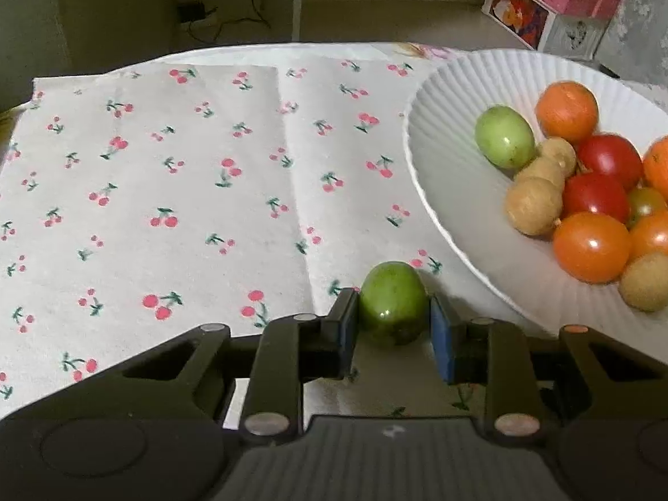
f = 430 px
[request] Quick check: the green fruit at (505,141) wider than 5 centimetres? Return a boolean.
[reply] False
